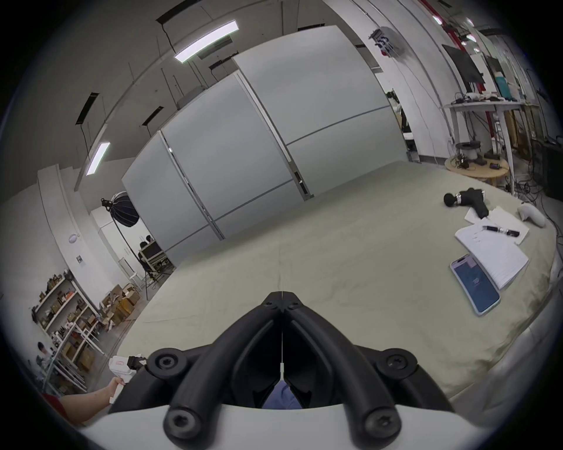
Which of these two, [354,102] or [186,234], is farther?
[186,234]

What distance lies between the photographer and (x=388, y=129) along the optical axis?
4.043 feet

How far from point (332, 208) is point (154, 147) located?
6.295 ft

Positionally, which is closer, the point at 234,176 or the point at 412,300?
the point at 412,300

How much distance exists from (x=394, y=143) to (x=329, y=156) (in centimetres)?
72.6

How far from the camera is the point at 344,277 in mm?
416

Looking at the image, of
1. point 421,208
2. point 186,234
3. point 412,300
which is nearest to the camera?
point 412,300

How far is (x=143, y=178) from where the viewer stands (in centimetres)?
151.0

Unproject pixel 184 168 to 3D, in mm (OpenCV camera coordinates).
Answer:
(-1006, -589, 1477)

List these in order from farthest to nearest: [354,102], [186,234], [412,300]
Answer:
[186,234]
[354,102]
[412,300]

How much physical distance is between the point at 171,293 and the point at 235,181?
1113 millimetres

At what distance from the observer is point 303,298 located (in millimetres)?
420

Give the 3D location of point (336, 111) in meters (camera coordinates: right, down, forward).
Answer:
(0.496, -1.021, 1.220)

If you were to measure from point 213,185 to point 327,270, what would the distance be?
144.7cm

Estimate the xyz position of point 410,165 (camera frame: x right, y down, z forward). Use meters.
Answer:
(0.804, -0.374, 0.792)

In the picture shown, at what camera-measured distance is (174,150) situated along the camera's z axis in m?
1.403

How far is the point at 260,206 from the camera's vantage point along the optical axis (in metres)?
1.604

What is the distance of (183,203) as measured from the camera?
1621mm

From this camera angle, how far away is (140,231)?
5064mm

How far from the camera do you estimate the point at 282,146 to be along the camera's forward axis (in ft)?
4.512

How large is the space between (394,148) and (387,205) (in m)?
1.220

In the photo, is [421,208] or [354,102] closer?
[421,208]

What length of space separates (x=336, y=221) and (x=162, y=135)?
1.901m
